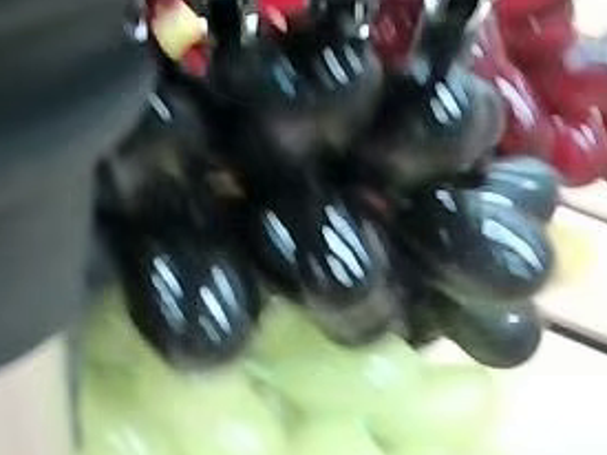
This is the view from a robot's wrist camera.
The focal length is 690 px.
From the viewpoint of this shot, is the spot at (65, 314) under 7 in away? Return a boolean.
true
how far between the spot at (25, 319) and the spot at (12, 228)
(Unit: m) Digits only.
0.011
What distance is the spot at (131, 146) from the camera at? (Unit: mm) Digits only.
123
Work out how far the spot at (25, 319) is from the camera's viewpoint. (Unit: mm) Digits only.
67
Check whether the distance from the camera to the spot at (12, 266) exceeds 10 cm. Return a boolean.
false
